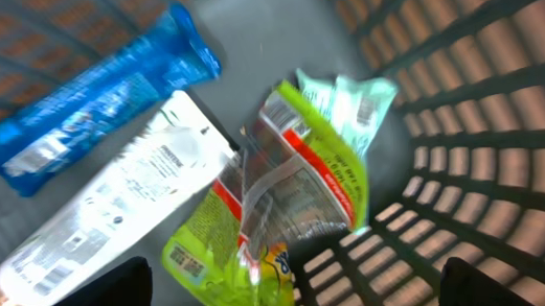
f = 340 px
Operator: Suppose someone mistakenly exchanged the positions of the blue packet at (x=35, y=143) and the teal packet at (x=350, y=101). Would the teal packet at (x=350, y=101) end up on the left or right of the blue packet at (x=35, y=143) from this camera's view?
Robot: left
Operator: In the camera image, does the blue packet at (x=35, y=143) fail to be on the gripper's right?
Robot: yes
